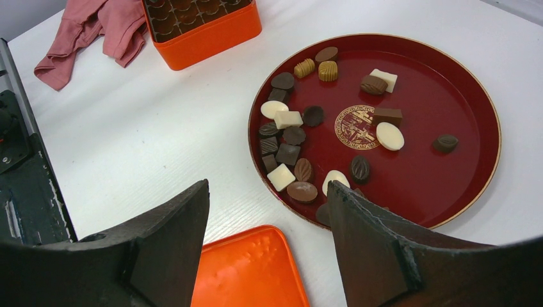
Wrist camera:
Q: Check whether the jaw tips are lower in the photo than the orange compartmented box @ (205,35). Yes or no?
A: Yes.
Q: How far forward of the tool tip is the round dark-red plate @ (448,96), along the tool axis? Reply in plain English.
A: Only counting the approach direction, the round dark-red plate @ (448,96) is forward of the fingertip plane by 21.1 cm.
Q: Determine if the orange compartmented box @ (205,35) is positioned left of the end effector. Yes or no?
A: yes
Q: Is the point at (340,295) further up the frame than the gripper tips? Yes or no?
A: No.
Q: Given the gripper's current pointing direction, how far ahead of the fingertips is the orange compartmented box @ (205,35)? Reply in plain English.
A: The remaining forward travel before the fingers are even with the orange compartmented box @ (205,35) is 35.5 cm.
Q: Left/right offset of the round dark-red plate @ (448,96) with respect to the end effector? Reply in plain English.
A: The left/right gap between the gripper fingers and the round dark-red plate @ (448,96) measures 24.0 cm right.
